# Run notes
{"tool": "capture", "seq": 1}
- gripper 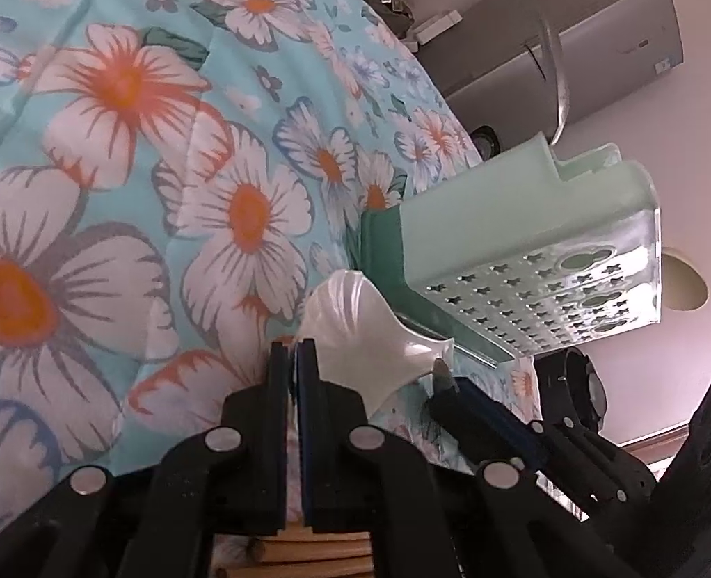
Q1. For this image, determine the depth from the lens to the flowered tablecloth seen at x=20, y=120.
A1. About 7.1 cm.

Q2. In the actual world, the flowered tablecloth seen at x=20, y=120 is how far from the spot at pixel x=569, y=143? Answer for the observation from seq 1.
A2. About 243.5 cm.

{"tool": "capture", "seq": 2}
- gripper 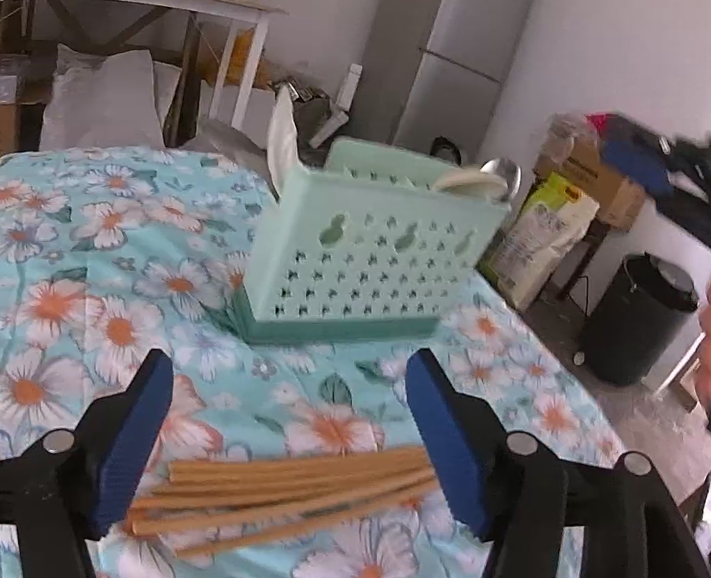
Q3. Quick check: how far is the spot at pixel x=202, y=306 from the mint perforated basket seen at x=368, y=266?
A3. About 11.9 cm.

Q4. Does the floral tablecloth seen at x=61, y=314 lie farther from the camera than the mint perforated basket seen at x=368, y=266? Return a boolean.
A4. False

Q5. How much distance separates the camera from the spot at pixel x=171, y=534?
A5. About 16.0 cm.

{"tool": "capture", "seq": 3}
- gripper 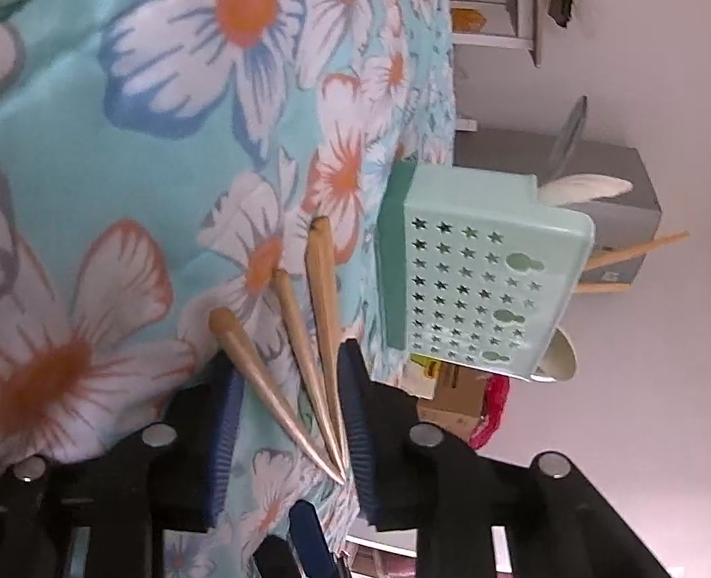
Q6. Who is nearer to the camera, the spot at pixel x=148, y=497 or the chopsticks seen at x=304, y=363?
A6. The spot at pixel x=148, y=497.

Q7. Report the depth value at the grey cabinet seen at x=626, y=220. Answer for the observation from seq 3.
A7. About 187.2 cm.

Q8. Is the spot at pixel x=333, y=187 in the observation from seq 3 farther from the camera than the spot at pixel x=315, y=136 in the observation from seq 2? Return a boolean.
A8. False

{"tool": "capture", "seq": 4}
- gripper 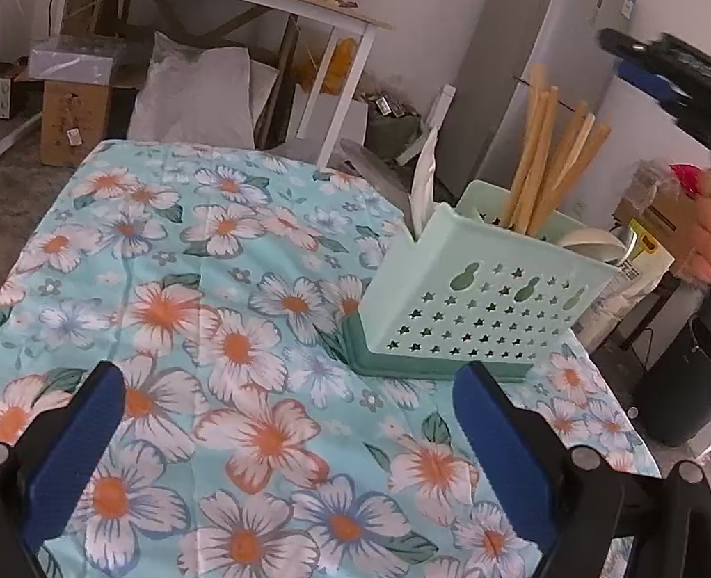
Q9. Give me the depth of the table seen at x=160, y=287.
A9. About 26.0 cm.

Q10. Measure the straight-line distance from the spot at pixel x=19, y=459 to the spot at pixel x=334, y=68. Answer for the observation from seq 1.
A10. About 22.4 cm.

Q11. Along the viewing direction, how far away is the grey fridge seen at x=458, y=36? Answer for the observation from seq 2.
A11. About 179.6 cm.

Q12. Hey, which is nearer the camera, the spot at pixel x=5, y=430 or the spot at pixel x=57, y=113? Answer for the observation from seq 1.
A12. The spot at pixel x=5, y=430.

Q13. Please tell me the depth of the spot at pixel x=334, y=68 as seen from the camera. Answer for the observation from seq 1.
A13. About 21.2 cm.

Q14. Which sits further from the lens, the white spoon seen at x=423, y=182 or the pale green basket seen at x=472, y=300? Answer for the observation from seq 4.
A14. The pale green basket.

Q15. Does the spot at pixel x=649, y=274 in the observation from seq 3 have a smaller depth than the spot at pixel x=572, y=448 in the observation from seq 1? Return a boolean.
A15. False

